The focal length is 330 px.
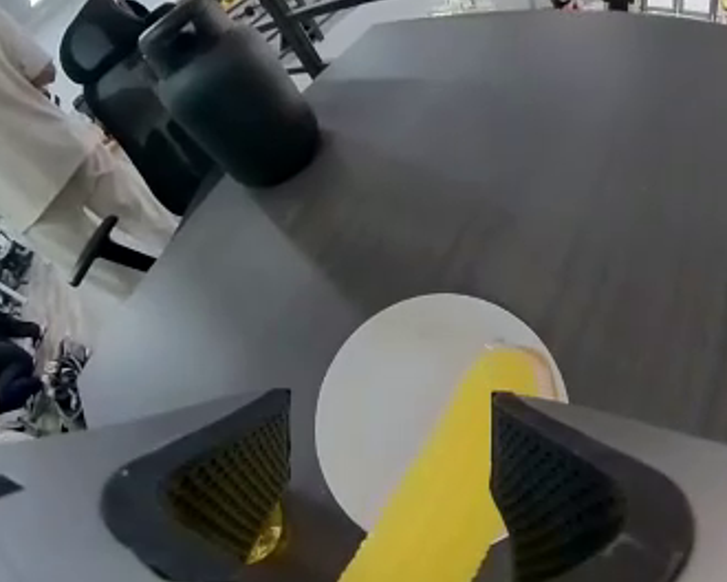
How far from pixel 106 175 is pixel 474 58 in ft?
3.707

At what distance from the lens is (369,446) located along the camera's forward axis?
202mm

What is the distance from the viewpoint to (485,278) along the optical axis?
0.222 metres

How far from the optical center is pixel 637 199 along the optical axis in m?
0.187

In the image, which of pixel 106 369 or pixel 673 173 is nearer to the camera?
pixel 673 173

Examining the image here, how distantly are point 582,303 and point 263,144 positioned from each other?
0.340 metres

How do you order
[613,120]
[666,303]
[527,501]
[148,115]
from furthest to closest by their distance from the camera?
[148,115] > [613,120] > [666,303] > [527,501]

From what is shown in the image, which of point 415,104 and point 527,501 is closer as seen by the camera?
point 527,501

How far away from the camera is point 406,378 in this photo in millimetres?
212

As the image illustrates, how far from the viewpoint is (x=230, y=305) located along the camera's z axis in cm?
33.2

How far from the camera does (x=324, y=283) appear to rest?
0.943 ft

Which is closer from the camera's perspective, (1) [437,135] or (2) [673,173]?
(2) [673,173]

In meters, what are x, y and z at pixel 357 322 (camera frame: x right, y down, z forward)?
(-0.004, 0.025, 0.256)

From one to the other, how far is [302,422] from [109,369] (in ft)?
1.078

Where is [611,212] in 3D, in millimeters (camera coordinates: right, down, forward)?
(174, -51, 194)

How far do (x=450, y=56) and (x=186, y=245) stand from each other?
43.6 centimetres

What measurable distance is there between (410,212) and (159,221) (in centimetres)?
110.5

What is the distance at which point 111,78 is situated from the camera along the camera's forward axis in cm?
69.1

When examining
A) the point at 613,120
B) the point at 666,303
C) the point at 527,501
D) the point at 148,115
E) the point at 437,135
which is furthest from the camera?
the point at 148,115

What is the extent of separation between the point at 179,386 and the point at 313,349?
16.3cm

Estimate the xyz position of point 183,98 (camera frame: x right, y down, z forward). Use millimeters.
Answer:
(-184, -186, 279)

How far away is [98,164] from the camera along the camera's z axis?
866 mm

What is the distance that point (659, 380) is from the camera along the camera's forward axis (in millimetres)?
146
